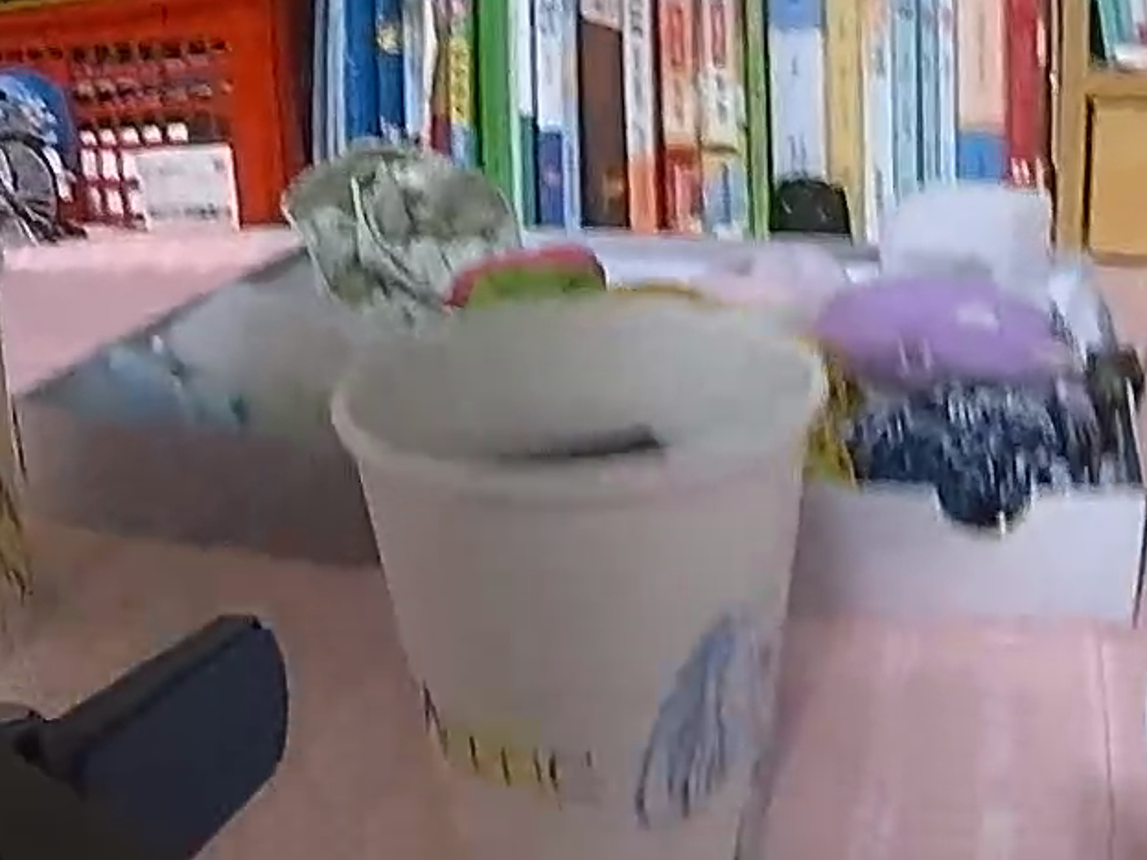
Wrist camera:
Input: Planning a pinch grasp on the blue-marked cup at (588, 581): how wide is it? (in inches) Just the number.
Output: 2.4
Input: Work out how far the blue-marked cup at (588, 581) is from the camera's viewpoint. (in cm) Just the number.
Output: 18.2
